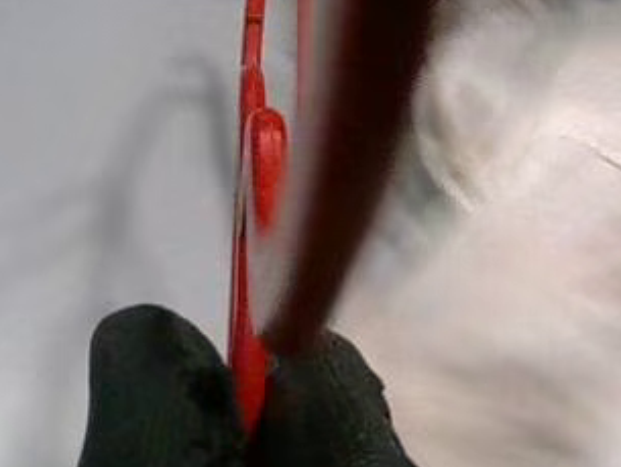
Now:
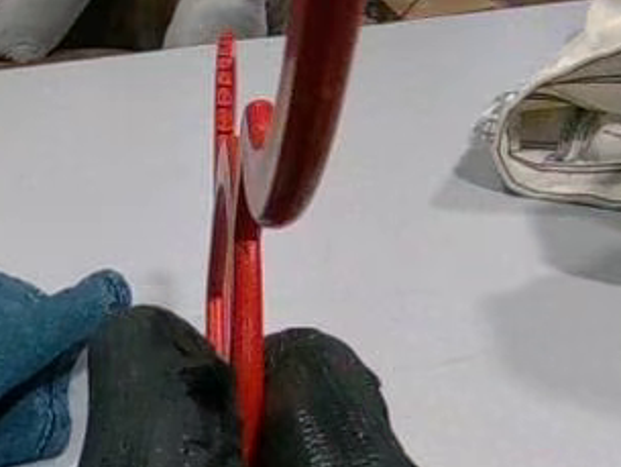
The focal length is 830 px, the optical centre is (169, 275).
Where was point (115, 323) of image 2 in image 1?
on the gripper
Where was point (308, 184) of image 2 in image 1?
on the gripper
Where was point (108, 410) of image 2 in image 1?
on the gripper
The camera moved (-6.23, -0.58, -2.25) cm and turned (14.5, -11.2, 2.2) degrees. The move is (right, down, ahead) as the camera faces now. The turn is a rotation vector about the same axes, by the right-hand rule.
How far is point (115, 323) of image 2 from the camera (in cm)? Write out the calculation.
Match in image 1: it moves with the camera, so can't triangulate
Depth ≈ 9.1 cm
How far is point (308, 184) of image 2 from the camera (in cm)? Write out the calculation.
Match in image 1: it moves with the camera, so can't triangulate
Depth ≈ 6.4 cm
